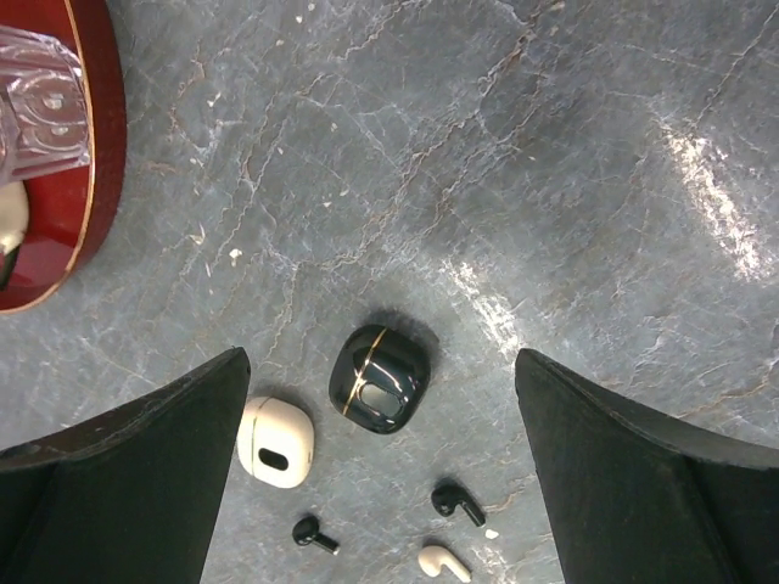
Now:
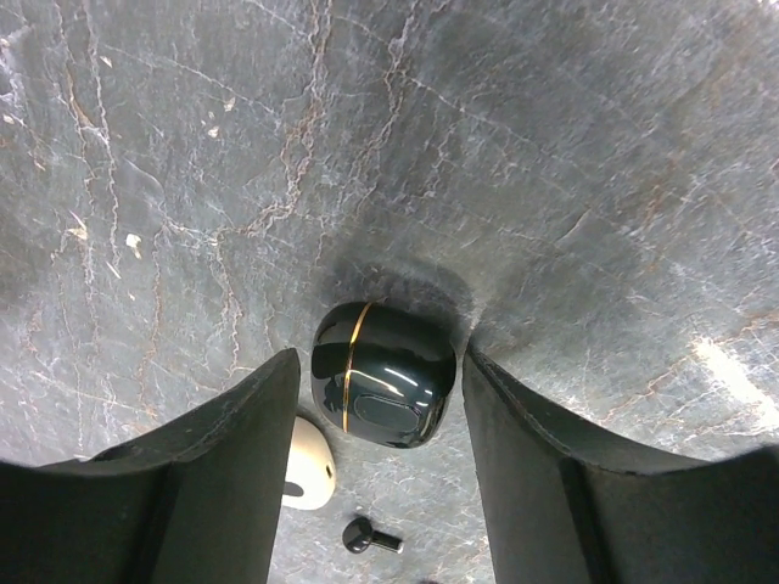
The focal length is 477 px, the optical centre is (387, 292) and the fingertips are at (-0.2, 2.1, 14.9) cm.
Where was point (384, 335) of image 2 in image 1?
[393, 348]
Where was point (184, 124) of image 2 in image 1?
[310, 195]
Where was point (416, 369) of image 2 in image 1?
[408, 374]
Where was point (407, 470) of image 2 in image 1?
[366, 470]
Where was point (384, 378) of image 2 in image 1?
[388, 373]
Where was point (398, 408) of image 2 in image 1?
[390, 396]
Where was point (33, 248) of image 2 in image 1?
[152, 241]
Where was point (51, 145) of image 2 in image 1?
[213, 182]
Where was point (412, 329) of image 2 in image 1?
[410, 349]
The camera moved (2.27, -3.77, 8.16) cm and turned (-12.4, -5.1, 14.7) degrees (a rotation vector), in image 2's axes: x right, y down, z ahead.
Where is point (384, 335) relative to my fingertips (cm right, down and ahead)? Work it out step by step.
Same point in image 1: (393, 348)
Lens distortion: small
Corrected for the turn = (393, 348) rotated by (12.4, 5.1, -14.7) degrees = (436, 237)
Shift in y = 237 - 335 = -98 px
Pixels from centre = 237 - 292 = -55 px
Depth = (focal length * move down - pixels from centre * move ahead) / shift = (477 * (-3.77) - (-55) * 8.16) / (-98) = (-1798.29 - (-448.8)) / (-98) = -1349.49 / (-98) = 13.8 cm
Right of the camera = (x - centre x) * depth / focal length = (384 - 387) * 13.8 / 477 = -0.1 cm
Down from the camera = (y - centre y) * depth / focal length = (335 - 292) * 13.8 / 477 = 1.2 cm
From the fingertips = (right, down, depth) - fingertips = (-0.1, 1.2, 13.8) - (-0.2, 2.1, 14.9) = (0.1, -0.9, -1.1) cm
If I closed now, would that point be between the fingertips? maybe
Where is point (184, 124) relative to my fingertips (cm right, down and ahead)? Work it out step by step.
Same point in image 1: (310, 195)
Lens distortion: small
Corrected for the turn = (310, 195) rotated by (12.4, 5.1, -14.7) degrees = (312, 103)
Shift in x = 312 - 184 = 128 px
Pixels from centre = 312 - 387 = -75 px
Depth = (focal length * move right - pixels from centre * move ahead) / shift = (477 * 2.27 - (-75) * 8.16) / 128 = (1082.79 - (-612)) / 128 = 1694.79 / 128 = 13.2 cm
Right of the camera = (x - centre x) * depth / focal length = (184 - 387) * 13.2 / 477 = -5.6 cm
Down from the camera = (y - centre y) * depth / focal length = (124 - 292) * 13.2 / 477 = -4.6 cm
From the fingertips = (right, down, depth) - fingertips = (-5.6, -4.6, 13.2) - (-0.2, 2.1, 14.9) = (-5.4, -6.7, -1.7) cm
If I closed now, would that point be between the fingertips? no
